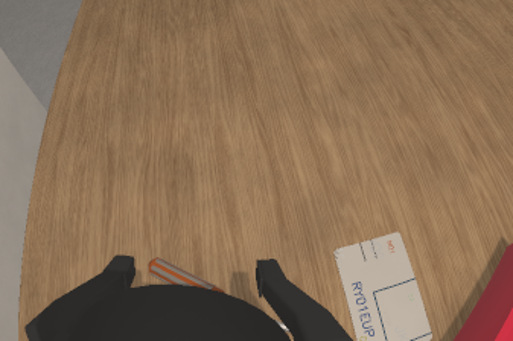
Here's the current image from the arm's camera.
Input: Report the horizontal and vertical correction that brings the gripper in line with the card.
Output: Right 0.125 m, then down 0.053 m
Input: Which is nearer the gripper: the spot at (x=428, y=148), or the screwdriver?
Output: The screwdriver
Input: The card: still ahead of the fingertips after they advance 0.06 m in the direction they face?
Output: No
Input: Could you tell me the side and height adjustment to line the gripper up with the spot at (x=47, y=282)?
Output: Left 0.131 m, then down 0.066 m
